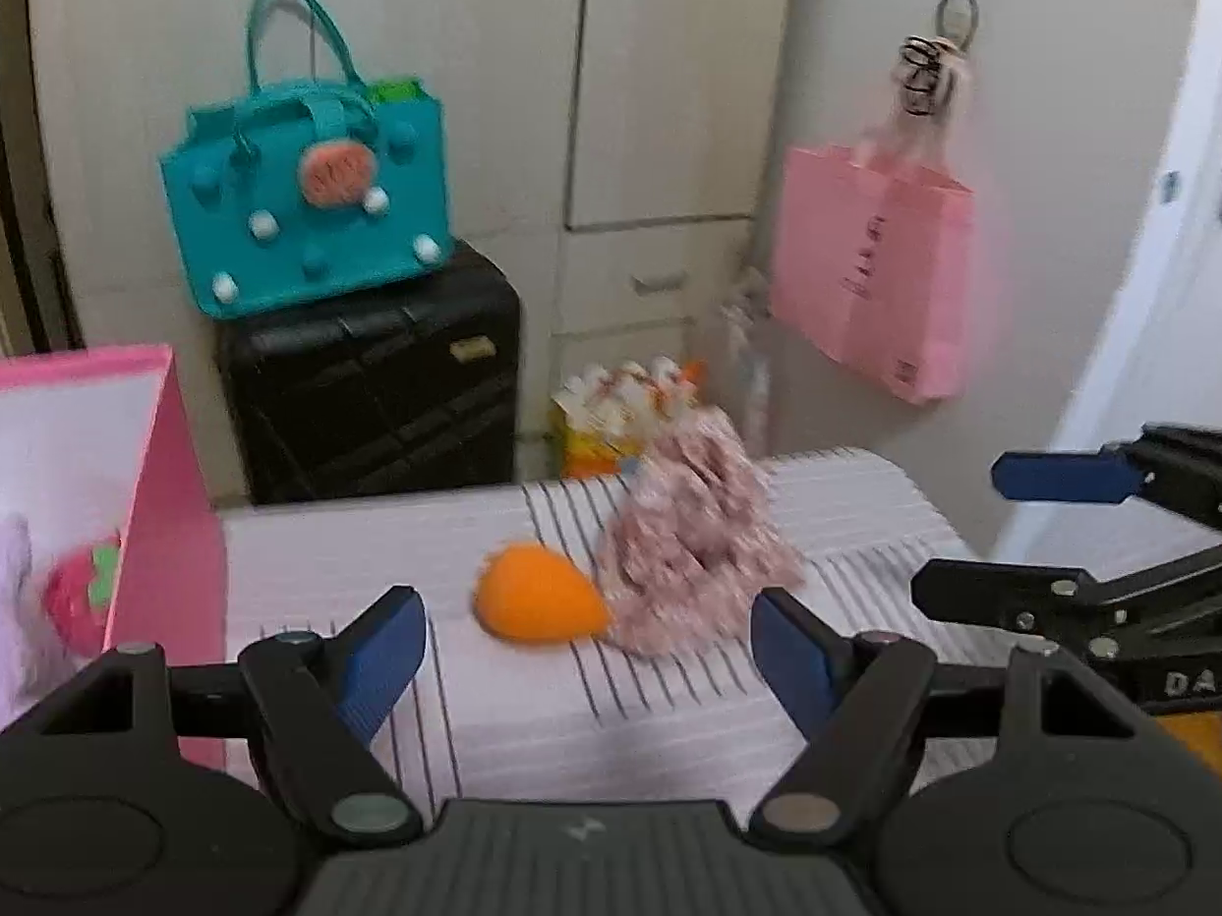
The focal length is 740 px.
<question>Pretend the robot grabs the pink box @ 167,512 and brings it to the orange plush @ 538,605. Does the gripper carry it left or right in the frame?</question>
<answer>Right.</answer>
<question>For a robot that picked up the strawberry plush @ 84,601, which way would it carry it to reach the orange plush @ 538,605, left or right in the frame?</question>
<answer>Right.</answer>
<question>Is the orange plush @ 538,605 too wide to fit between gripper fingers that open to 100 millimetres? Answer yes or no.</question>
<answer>No.</answer>
